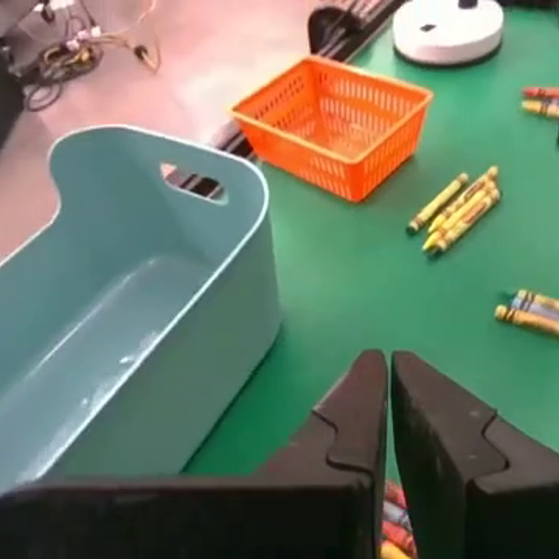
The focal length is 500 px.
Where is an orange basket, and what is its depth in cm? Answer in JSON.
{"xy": [329, 121], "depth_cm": 51.1}
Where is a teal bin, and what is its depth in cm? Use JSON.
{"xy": [115, 326], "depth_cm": 38.0}
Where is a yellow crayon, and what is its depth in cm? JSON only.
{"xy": [420, 219], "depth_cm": 40.6}
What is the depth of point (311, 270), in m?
0.397
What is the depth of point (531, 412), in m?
0.304
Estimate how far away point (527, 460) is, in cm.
6.1
